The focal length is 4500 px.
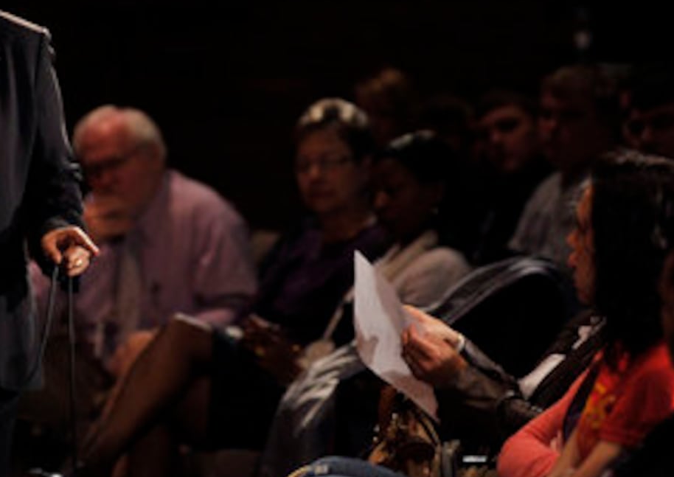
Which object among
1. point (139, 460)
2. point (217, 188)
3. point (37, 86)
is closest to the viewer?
point (37, 86)

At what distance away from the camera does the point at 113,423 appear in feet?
34.6

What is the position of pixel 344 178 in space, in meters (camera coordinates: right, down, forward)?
(0.02, -0.15, 11.24)

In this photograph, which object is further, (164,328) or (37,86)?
(164,328)

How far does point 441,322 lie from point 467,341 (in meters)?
0.32

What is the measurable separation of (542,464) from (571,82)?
16.9 ft

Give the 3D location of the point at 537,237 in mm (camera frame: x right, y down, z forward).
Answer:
(563, -4, 12677)

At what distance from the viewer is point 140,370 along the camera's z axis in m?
10.6

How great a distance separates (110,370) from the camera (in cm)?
1174

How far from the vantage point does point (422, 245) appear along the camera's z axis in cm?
1043

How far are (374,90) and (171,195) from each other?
2.56 m

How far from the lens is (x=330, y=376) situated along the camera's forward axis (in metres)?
9.71

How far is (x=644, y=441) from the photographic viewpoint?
569 centimetres

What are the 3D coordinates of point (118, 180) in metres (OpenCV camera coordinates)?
(-0.58, -0.16, 12.03)

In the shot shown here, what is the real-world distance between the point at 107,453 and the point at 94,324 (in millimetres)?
1464

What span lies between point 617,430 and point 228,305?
577 cm

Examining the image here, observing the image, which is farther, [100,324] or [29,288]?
[100,324]

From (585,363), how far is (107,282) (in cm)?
423

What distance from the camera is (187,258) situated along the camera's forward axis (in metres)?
12.0

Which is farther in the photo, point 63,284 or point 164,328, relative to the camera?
point 164,328

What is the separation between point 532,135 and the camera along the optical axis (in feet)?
45.3

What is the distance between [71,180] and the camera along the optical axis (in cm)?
724

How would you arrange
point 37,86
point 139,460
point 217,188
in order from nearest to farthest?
point 37,86 < point 139,460 < point 217,188
